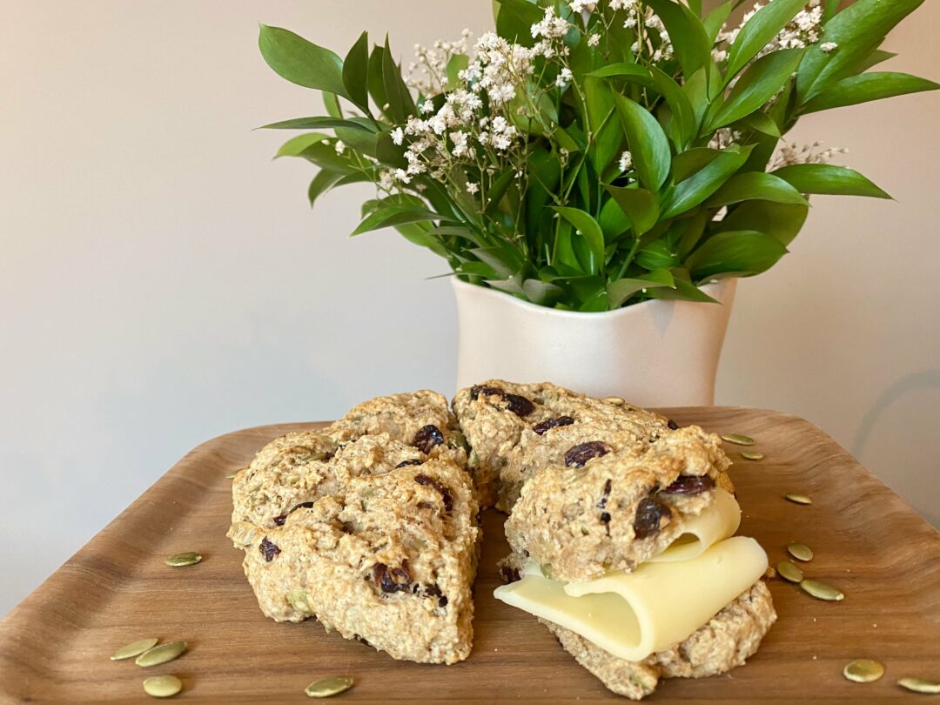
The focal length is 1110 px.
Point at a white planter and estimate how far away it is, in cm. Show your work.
Location: (596, 345)
Edge pixels: (460, 337), (720, 353)
Size in the image = √((720 − 460)² + (353 − 337)²) = 260 px
True size ≈ 12.3 cm
Distance from the camera = focal length × true size ÷ size in the image = 1110 × 12.3 ÷ 260 = 52.5 cm
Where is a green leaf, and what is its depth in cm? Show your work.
Location: (829, 180)
Edge pixels: (774, 171), (890, 197)
Size in the image = √((890 − 774)² + (197 − 171)²) = 119 px
True size ≈ 5.2 cm
Distance from the camera = focal length × true size ÷ size in the image = 1110 × 5.2 ÷ 119 = 48.5 cm
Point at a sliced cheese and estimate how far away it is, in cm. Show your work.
Location: (644, 598)
Edge pixels: (497, 598), (762, 574)
Size in the image = √((762 − 497)² + (598 − 574)²) = 266 px
True size ≈ 9.1 cm
Distance from the camera = focal length × true size ÷ size in the image = 1110 × 9.1 ÷ 266 = 38.0 cm
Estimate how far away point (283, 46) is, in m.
0.47
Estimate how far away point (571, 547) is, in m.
0.38
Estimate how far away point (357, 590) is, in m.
0.38
